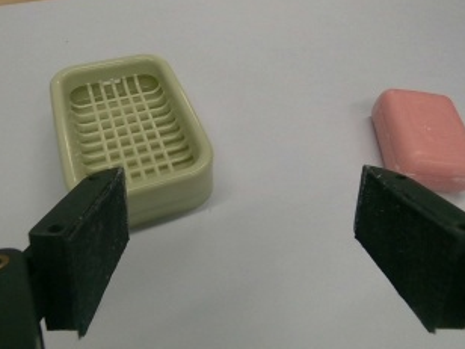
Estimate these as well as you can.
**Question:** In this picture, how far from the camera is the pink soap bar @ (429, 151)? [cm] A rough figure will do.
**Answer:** 21

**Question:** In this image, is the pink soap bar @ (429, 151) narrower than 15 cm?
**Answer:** Yep

